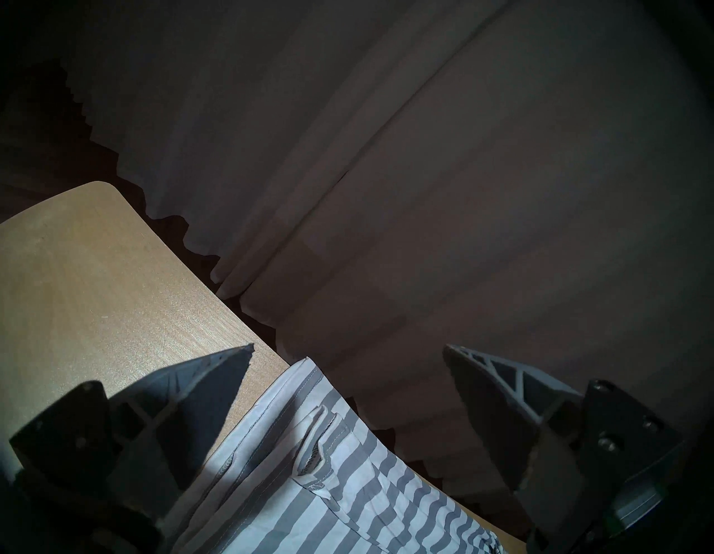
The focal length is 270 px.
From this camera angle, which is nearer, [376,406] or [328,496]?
[328,496]

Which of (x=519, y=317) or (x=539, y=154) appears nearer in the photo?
(x=539, y=154)

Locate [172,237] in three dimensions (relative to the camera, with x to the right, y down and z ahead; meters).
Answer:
(-0.745, -0.157, 1.057)

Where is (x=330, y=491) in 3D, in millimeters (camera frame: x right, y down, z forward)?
(-18, 187, 213)

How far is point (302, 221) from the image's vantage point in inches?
32.12

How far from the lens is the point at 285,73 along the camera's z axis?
0.613 meters

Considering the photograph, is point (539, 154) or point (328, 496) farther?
point (539, 154)

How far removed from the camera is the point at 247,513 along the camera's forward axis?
167 mm

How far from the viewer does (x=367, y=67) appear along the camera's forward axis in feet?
1.812

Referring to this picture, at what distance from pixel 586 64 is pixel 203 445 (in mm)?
775

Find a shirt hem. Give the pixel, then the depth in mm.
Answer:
(309, 484), 204 mm

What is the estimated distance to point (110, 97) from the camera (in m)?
0.840

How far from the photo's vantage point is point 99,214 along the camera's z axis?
21.0 centimetres

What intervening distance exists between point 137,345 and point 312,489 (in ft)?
0.598

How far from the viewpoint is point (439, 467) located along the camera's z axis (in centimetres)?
118.1

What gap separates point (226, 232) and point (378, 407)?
0.919m

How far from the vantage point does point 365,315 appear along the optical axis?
898 mm

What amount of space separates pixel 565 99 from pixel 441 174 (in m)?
0.305
